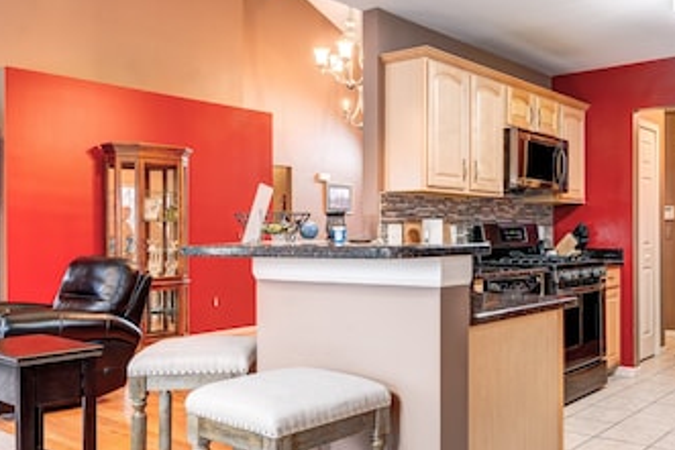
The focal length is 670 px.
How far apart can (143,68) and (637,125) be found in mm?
4857

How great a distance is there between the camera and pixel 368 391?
172 cm

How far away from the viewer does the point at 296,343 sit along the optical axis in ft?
6.93

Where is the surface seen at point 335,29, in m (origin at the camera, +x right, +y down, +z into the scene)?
(0.03, -2.73, 9.59)

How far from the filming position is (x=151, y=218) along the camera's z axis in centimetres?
649

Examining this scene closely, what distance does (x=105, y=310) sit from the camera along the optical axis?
16.2ft

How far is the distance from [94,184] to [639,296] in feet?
15.9

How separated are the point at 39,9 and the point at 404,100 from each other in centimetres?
400

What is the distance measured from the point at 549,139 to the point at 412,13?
153 centimetres

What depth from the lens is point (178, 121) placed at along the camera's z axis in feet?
22.3

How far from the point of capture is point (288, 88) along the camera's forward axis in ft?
28.8

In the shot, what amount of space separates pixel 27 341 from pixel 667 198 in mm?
6199

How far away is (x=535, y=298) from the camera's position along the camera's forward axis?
2227 mm

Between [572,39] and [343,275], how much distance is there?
11.9 feet

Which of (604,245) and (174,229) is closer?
(604,245)

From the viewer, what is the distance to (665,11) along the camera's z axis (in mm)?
4021

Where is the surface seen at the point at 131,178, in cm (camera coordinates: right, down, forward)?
(-174, -40, 629)

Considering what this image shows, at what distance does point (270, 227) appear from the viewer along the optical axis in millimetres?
2530

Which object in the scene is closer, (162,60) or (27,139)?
(27,139)

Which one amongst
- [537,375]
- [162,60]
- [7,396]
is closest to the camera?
[537,375]

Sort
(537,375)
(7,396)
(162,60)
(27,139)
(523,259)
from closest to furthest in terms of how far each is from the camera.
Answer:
(537,375)
(7,396)
(523,259)
(27,139)
(162,60)

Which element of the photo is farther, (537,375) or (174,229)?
(174,229)

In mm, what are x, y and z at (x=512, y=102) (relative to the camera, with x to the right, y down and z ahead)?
(1323, -921, 4888)
